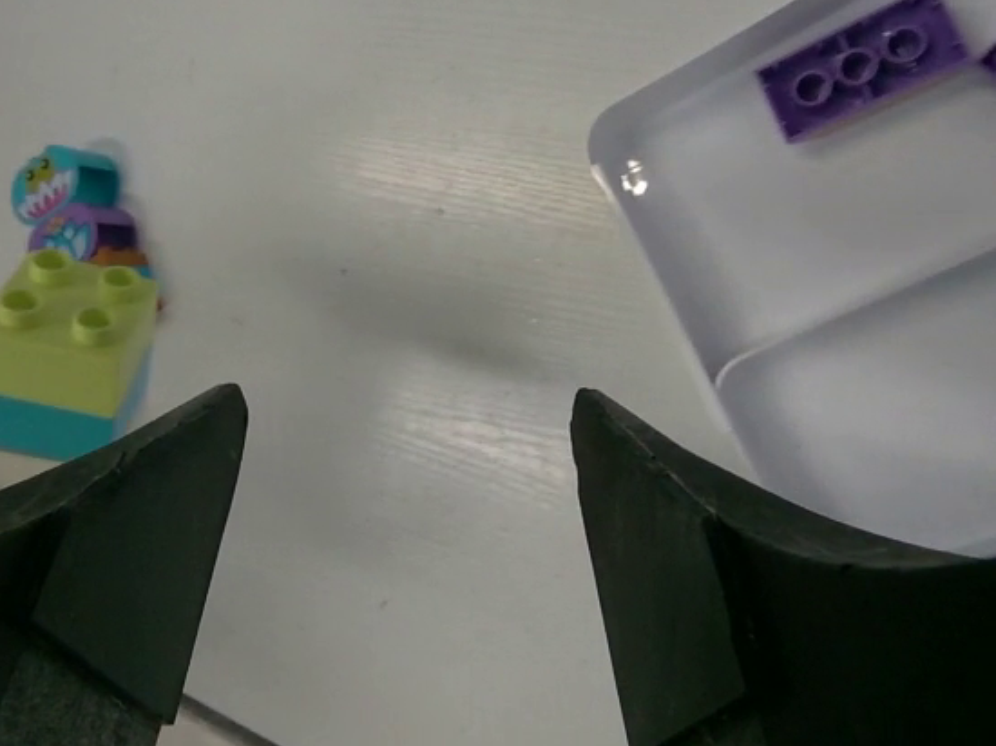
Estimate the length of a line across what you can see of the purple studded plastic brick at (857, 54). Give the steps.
True size: about 3.0 cm
Edges: (845, 28), (880, 102)
Size in the image = sqrt((880 - 845)^2 + (102 - 28)^2) = 82 px
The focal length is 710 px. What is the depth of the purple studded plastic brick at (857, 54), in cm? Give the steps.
Distance from the camera = focal length * true size / size in the image = 710 * 3.0 / 82 = 26.0 cm
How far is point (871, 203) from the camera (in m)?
0.274
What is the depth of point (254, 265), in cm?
40.5
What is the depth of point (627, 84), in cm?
31.4
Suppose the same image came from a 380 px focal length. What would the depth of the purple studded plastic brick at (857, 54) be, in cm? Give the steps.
Distance from the camera = focal length * true size / size in the image = 380 * 3.0 / 82 = 13.9 cm
